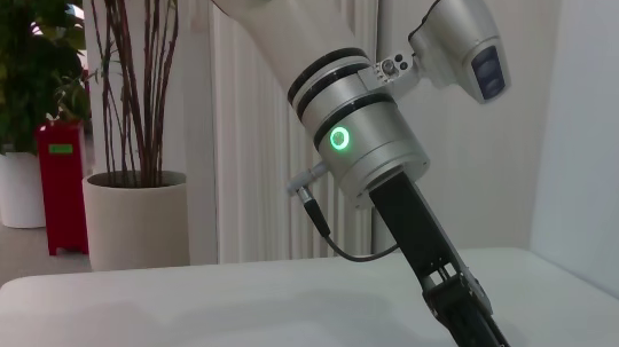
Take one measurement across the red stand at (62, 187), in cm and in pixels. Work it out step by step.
True span ~ 50.2 cm
Edges: (59, 122), (65, 247)
Apparent span = sqrt((65 - 59)**2 + (247 - 122)**2) = 125 px
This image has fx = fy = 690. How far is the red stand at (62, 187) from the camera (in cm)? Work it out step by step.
Distance from the camera = focal length * true span / apparent span = 690 * 50.2 / 125 = 277.1 cm
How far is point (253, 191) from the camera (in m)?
1.687
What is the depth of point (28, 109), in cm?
296.4
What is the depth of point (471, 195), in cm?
120.4
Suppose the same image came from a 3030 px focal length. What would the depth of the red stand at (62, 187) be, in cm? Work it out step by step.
Distance from the camera = focal length * true span / apparent span = 3030 * 50.2 / 125 = 1216.8 cm
